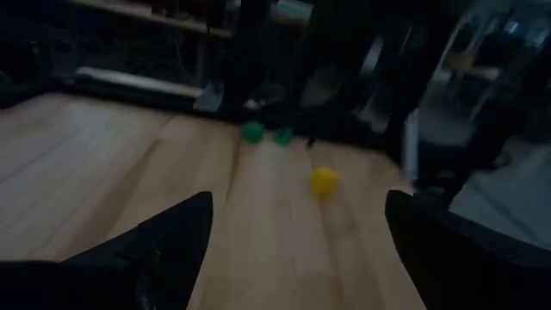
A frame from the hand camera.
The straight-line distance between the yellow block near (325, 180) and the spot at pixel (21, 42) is 228.6 cm.
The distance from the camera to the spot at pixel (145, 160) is 42.1 cm.
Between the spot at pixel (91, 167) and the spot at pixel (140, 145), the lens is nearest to the spot at pixel (91, 167).
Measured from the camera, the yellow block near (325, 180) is 43.9 cm away.
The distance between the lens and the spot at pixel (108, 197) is 34.0 cm.
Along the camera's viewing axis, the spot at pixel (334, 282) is 30.4 cm out.
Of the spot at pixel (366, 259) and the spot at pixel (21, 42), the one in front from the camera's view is the spot at pixel (366, 259).
